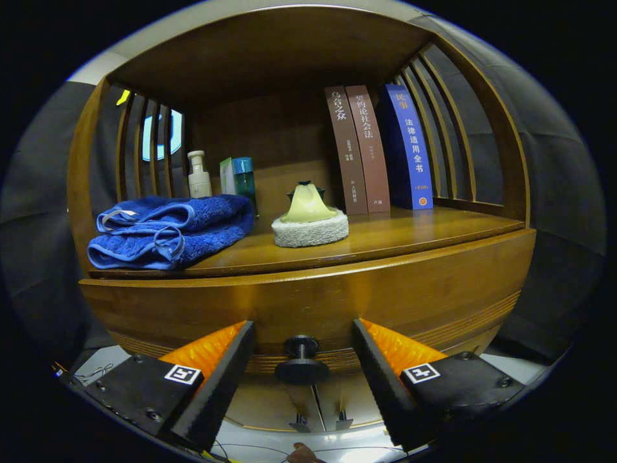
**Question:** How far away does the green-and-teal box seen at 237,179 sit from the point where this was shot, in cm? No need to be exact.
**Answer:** 37

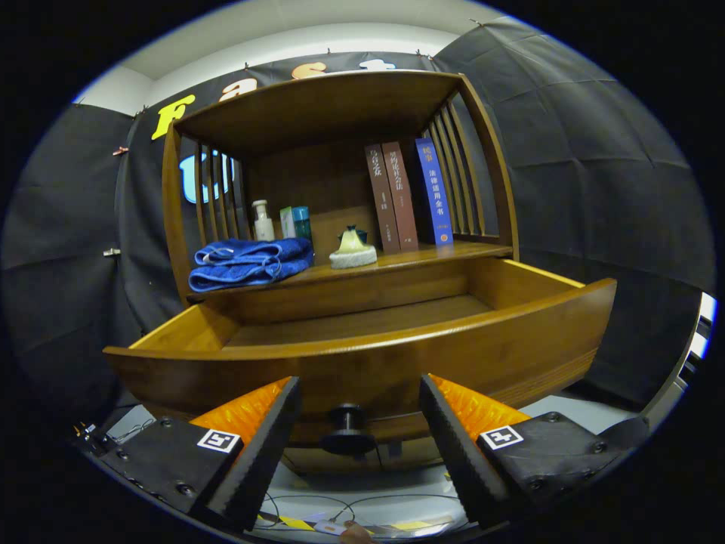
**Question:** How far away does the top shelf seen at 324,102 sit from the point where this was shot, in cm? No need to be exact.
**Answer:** 38

